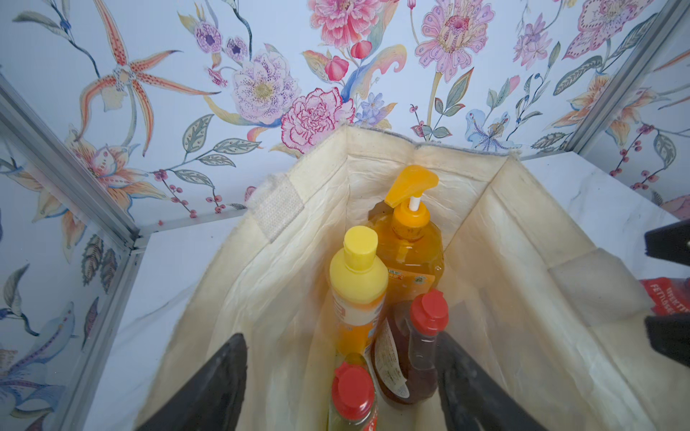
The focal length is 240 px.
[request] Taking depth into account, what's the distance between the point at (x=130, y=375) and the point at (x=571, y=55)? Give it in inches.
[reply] 39.5
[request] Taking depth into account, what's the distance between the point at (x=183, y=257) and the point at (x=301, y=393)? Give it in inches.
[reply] 13.7
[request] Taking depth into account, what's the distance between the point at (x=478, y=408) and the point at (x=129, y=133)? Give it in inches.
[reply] 22.0
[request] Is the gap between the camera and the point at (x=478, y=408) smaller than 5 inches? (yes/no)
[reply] Yes
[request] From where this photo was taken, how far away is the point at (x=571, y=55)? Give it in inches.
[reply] 21.4
